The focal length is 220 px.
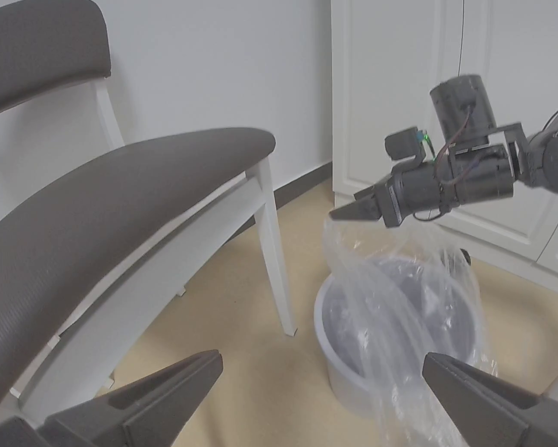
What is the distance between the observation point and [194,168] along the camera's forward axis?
0.586 feet

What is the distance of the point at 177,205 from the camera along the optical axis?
0.504ft

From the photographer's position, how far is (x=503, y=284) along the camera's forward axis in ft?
1.512

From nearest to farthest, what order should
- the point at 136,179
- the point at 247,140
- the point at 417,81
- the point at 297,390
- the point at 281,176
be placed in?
the point at 136,179, the point at 247,140, the point at 297,390, the point at 417,81, the point at 281,176

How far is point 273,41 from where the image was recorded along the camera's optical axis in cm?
69.3

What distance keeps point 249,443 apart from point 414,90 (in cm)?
92.6

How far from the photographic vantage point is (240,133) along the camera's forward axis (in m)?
0.262

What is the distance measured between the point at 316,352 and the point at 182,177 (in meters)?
0.448

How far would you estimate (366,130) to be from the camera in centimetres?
67.9

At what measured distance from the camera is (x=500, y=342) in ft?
1.081

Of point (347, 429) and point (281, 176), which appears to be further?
point (281, 176)

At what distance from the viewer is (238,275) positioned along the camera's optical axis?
68.7 centimetres

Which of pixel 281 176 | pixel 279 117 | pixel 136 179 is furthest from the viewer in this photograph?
pixel 281 176

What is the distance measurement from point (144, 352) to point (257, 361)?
31.0 cm

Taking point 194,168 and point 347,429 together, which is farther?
point 347,429

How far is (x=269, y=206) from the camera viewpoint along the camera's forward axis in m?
0.316

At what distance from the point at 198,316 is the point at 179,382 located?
1.898 ft

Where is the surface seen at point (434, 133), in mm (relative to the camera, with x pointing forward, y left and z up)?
(524, -435, 272)

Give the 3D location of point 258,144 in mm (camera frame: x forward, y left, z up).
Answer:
(235, 23, 84)

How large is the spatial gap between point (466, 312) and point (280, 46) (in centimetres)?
96.3

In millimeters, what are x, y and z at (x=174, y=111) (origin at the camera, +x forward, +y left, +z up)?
(575, 295, 310)

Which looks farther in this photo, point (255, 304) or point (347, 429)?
point (255, 304)

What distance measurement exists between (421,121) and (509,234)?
0.446 meters
